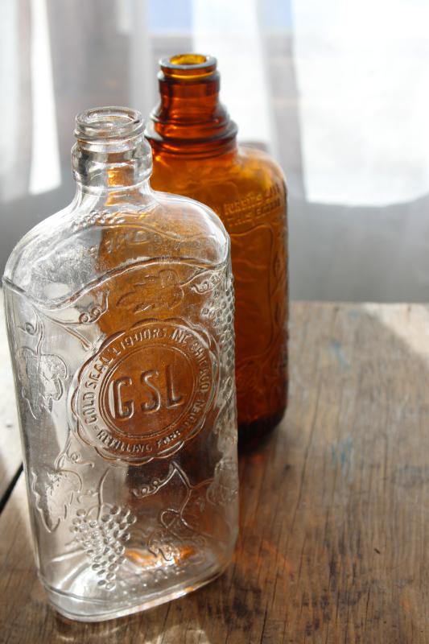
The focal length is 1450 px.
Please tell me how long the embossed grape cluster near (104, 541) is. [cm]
Roughly 3.3 centimetres
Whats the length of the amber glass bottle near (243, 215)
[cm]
Roughly 18.5 centimetres
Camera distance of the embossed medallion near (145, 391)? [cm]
Roughly 63.1 centimetres
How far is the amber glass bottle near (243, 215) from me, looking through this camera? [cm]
Roughly 70.5 centimetres
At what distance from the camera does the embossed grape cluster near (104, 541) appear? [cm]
Roughly 65.0 centimetres
